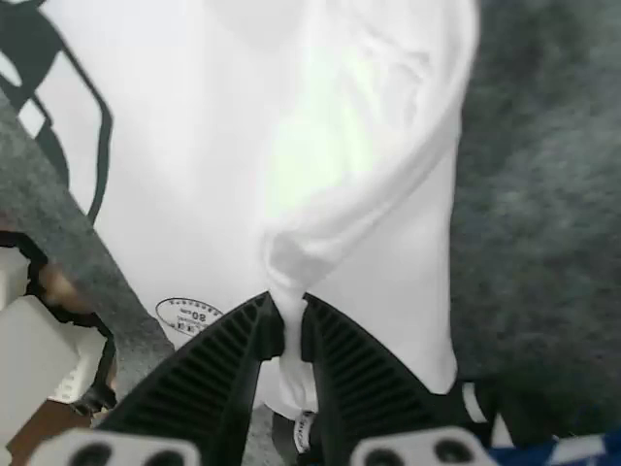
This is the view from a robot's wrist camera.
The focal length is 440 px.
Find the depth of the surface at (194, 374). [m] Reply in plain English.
The surface at (194, 374) sits about 0.094 m away.
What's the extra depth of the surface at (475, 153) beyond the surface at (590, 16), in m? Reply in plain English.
Around 0.025 m deeper.
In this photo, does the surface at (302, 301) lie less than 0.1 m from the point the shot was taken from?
No
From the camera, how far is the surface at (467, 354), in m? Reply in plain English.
The camera is 0.186 m from the surface at (467, 354).
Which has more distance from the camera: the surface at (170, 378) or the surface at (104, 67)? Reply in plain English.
The surface at (104, 67) is the farther one.
